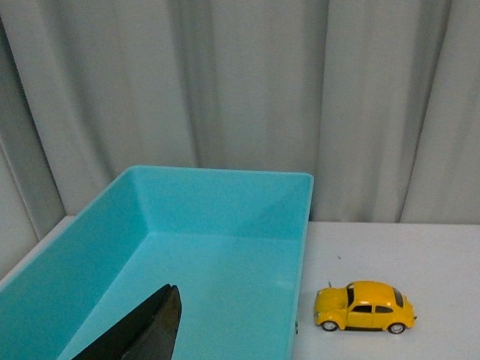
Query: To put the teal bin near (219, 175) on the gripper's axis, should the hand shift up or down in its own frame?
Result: down
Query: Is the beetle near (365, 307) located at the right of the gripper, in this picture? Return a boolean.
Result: true
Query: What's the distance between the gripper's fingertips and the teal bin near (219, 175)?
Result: 41.6 centimeters
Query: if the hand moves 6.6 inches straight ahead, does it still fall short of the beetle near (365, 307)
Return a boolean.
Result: true
